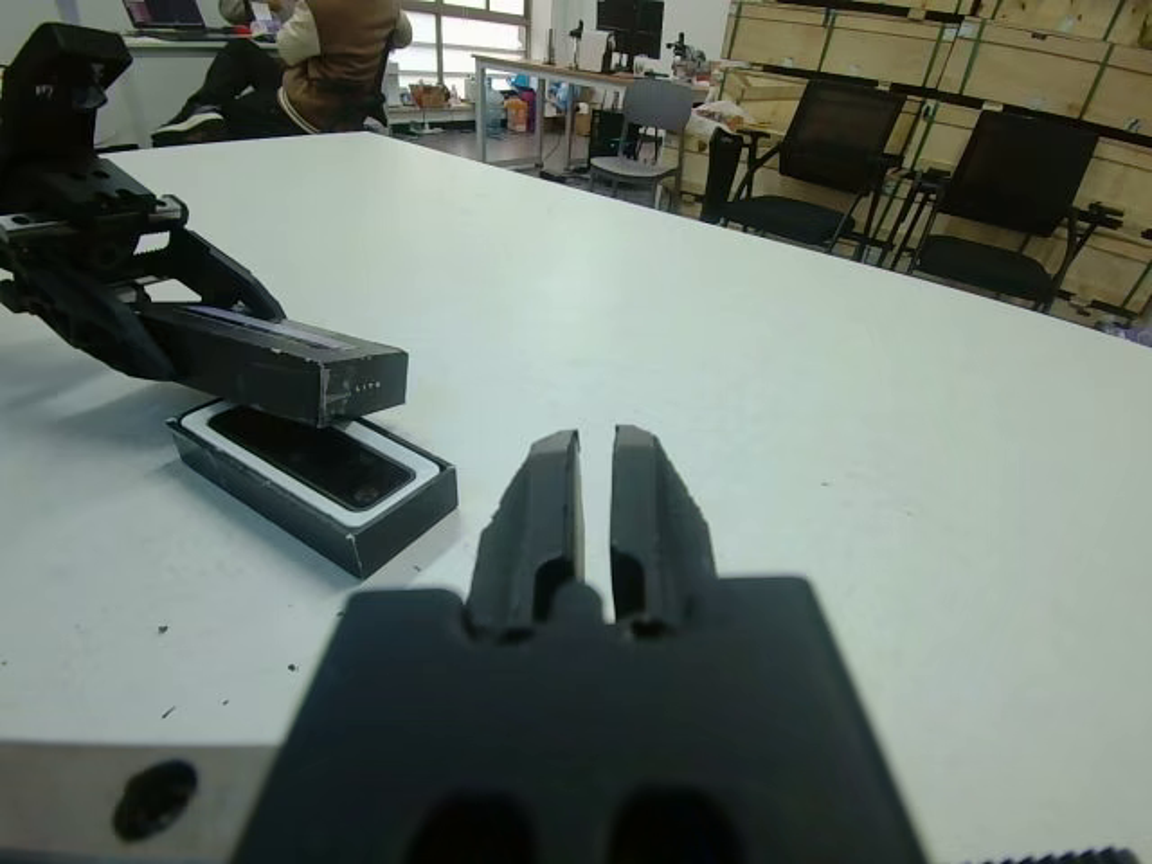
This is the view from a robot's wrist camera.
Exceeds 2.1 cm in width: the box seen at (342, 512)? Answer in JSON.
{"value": true}

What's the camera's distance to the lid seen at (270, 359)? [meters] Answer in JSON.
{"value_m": 0.198}

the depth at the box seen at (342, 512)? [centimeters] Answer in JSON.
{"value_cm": 17.6}

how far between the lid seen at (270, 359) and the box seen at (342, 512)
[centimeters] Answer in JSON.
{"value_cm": 7.0}

